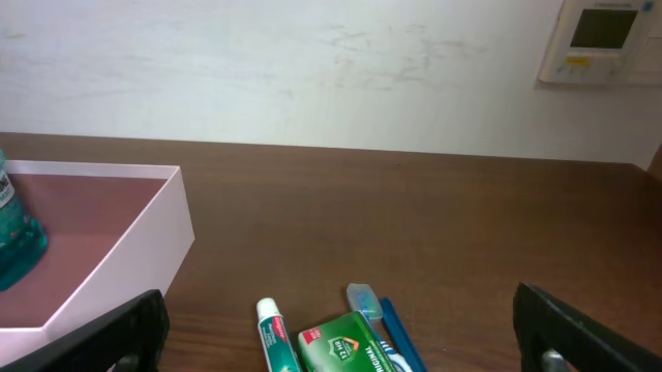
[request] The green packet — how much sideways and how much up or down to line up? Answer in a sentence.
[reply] That's 7 mm right and 134 mm down.
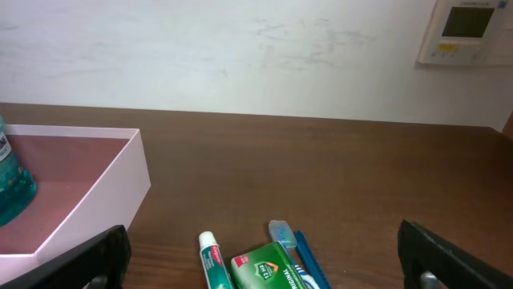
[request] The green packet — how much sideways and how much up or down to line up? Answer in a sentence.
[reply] That's 7 mm right and 134 mm down.
